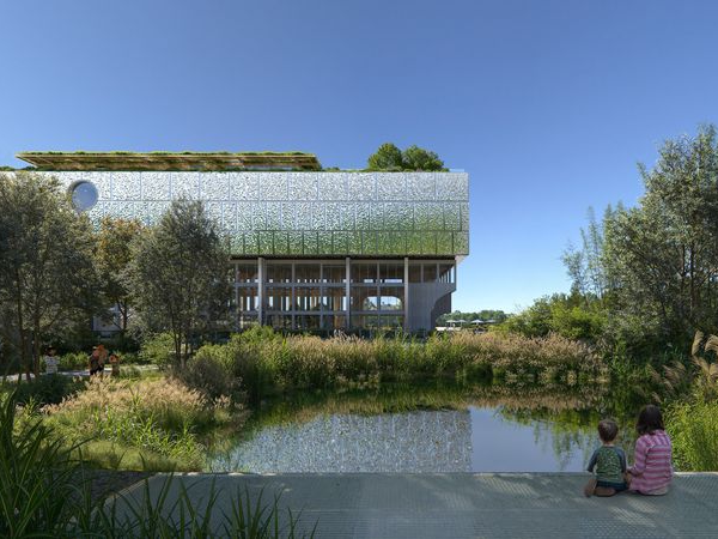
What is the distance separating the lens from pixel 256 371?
1445cm

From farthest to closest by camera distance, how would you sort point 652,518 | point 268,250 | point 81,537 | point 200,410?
point 268,250 > point 200,410 > point 652,518 > point 81,537

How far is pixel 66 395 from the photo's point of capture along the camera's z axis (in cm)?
1024

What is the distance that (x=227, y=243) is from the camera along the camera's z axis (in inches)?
709

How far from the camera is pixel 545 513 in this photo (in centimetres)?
411

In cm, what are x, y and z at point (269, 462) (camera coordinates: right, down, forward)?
(-133, 287, 773)

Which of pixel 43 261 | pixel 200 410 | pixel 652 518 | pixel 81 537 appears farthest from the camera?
pixel 43 261

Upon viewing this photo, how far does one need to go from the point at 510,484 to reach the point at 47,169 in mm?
36412

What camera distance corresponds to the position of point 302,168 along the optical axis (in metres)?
38.0

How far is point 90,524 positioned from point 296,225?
98.3ft

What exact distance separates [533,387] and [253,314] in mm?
21630

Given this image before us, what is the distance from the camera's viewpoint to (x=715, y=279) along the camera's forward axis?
709 inches

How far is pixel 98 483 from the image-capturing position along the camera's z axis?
183 inches

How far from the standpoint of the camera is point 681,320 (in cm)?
1733

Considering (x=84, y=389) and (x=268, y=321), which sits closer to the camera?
(x=84, y=389)

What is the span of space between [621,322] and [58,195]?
18228 millimetres

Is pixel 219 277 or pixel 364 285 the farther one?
pixel 364 285

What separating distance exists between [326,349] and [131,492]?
12.0 m

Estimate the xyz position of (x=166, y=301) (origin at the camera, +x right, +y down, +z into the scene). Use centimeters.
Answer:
(-555, 91, 1480)

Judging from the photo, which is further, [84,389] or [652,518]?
[84,389]

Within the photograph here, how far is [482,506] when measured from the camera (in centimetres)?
423

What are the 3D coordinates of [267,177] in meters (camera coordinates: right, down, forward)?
(-5.70, -5.66, 32.20)

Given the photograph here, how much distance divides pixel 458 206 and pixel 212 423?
2523cm
